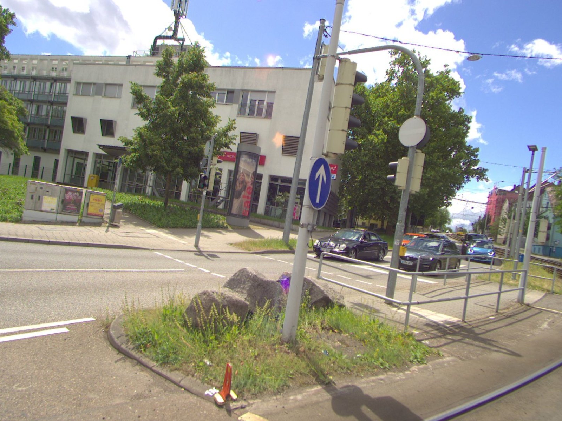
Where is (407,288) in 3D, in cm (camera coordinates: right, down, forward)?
(343, 204, 948)

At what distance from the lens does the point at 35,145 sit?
4605 centimetres

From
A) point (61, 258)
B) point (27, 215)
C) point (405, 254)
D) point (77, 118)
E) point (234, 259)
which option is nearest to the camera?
point (405, 254)

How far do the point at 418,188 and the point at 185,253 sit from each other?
7.63 metres

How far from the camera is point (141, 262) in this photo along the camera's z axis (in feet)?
29.0

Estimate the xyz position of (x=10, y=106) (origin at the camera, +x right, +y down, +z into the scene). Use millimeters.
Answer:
(-24325, -8959, 30450)

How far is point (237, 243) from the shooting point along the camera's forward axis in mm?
15175

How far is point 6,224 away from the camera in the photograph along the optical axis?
11846 millimetres

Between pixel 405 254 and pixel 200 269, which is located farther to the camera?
pixel 200 269

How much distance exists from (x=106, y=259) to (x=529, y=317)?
983cm

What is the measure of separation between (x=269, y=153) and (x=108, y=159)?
858 inches

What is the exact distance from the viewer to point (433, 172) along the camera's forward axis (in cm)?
2910

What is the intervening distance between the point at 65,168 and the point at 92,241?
30.1m

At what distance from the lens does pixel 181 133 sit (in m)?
21.6

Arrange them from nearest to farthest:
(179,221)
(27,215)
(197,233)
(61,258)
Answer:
1. (61,258)
2. (27,215)
3. (197,233)
4. (179,221)

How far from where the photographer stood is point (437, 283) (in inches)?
425

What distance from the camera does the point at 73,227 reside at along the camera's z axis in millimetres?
12948

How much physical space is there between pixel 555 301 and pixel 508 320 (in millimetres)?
4525

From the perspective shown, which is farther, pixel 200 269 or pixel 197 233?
pixel 197 233

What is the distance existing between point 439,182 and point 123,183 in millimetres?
28737

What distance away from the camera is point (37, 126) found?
45942 millimetres

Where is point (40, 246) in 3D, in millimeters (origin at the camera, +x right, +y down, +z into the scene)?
(-6732, 964, 9433)

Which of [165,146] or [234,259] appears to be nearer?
[234,259]
